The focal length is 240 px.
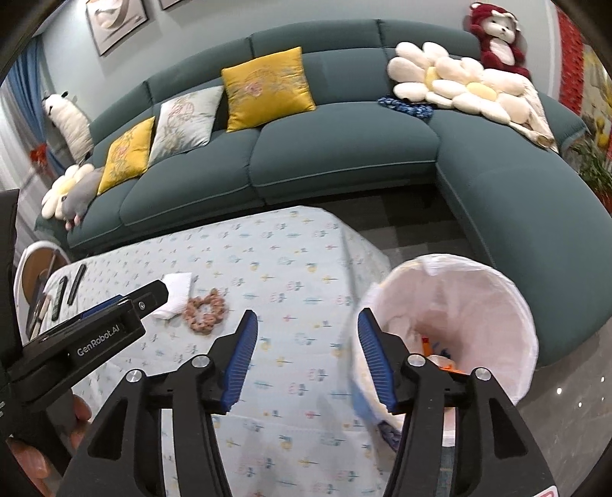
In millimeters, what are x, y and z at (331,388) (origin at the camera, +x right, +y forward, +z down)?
(28, 248, 155)

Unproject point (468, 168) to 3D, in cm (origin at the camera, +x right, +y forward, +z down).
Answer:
(48.0, 55.4, -26.6)

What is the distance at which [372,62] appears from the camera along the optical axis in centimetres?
89.6

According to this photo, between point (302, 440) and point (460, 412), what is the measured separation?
0.738 feet

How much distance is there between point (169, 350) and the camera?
1.035 feet

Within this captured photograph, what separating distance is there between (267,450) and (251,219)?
40.8 centimetres

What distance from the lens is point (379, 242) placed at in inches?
36.64

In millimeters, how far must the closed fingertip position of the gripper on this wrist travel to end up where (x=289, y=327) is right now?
193

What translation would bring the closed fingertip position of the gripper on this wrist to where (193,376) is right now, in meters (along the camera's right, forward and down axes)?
(-0.041, -0.061, 0.005)

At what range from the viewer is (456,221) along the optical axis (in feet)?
3.000

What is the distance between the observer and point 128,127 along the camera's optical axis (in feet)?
3.460

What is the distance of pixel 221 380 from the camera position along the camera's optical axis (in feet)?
0.240

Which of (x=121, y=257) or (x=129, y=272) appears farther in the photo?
(x=121, y=257)

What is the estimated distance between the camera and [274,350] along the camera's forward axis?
0.294 m

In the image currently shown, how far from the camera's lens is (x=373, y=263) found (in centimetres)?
48.3

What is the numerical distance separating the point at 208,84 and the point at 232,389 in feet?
4.808

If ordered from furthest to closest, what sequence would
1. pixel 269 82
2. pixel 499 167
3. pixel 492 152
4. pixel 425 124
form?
pixel 269 82
pixel 425 124
pixel 492 152
pixel 499 167

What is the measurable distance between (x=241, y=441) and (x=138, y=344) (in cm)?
26.0

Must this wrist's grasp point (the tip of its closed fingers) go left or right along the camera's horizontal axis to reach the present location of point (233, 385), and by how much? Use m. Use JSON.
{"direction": "left", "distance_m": 0.029}

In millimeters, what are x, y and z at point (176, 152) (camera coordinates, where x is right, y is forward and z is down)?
(-631, 941, -505)

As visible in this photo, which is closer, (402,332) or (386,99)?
(402,332)

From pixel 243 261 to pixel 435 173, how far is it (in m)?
0.748

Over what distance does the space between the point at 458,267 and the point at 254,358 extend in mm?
309

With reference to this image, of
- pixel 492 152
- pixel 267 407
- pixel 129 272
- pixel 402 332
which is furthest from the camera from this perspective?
pixel 492 152

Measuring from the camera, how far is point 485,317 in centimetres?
29.4

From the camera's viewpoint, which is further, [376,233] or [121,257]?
[376,233]

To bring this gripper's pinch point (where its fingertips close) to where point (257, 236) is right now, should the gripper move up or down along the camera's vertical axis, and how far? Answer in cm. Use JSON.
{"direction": "up", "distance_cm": 7.5}
